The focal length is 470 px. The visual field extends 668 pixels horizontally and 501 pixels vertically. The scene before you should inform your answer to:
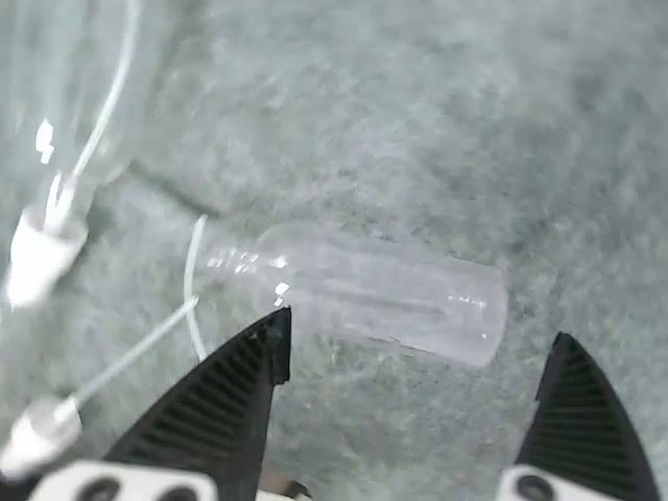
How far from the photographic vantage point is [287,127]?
0.190m

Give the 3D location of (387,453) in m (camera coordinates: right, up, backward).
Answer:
(0.021, -0.099, -0.231)

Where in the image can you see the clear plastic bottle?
(376, 293)

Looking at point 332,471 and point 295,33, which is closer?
point 295,33

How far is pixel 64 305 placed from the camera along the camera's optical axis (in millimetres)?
205

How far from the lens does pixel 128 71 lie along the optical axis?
18.3 centimetres

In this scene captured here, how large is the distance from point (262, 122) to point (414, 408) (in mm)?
147

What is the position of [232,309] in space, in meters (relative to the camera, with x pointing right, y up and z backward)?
(-0.050, -0.026, -0.208)

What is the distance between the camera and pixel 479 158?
7.69 inches

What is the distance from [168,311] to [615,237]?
19.8cm

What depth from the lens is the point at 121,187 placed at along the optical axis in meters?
0.193

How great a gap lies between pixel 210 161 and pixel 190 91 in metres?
0.028

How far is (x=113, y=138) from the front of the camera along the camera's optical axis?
188mm

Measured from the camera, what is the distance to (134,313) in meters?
0.207

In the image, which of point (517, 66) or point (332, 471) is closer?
point (517, 66)

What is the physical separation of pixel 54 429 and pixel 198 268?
0.102m

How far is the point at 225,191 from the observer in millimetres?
195
